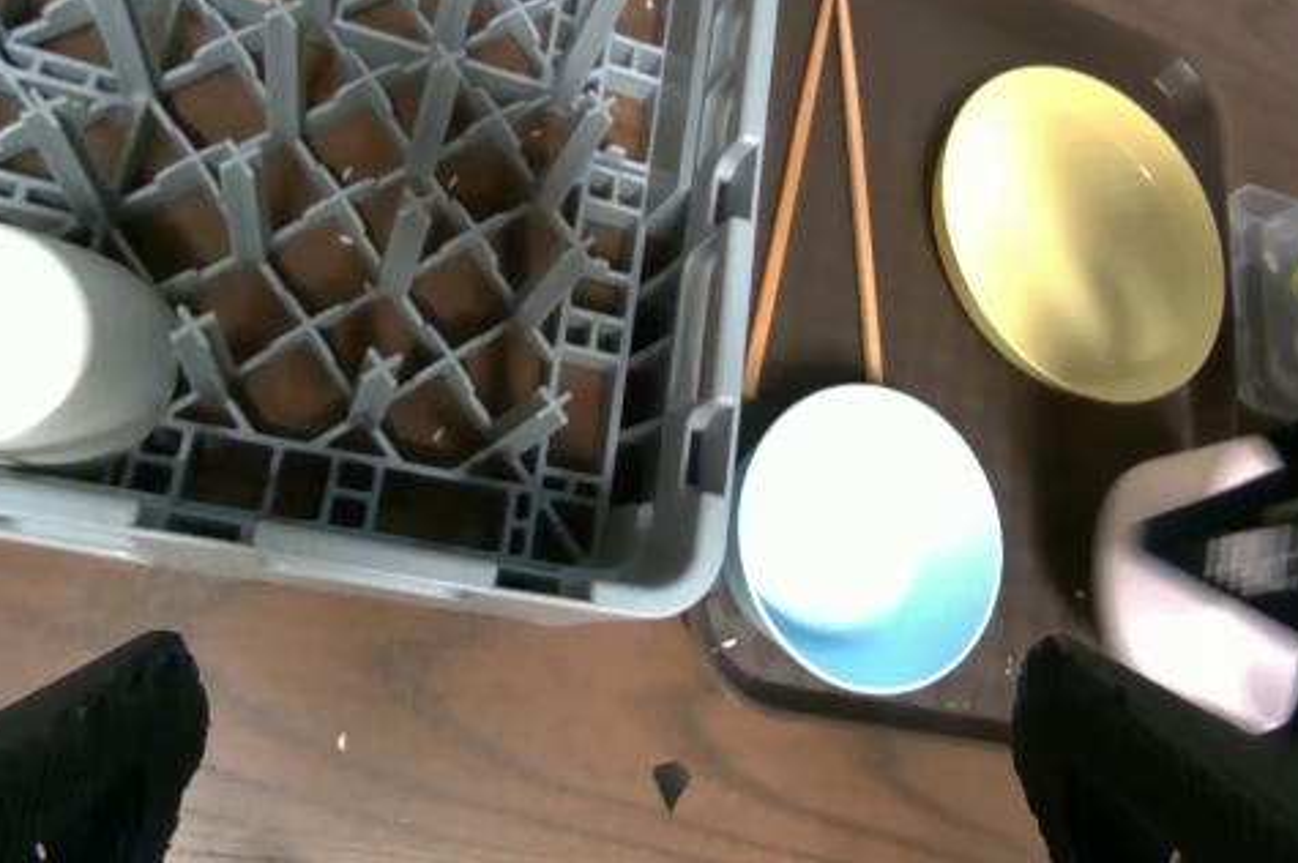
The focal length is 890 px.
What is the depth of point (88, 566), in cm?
30.5
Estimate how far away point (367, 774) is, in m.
0.318
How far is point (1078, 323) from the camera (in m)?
0.460
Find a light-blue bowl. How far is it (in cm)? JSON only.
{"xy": [867, 533], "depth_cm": 39.0}
